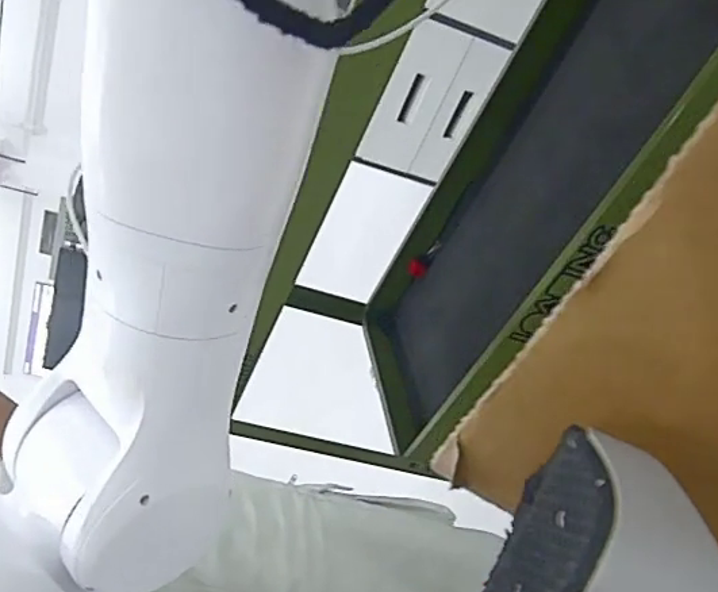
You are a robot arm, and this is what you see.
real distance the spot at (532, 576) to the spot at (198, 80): 16.0 cm
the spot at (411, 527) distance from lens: 68.7 cm
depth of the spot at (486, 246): 92.3 cm
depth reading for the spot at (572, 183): 79.4 cm
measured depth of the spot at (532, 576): 9.0 cm
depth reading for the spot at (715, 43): 66.8 cm
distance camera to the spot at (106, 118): 20.2 cm
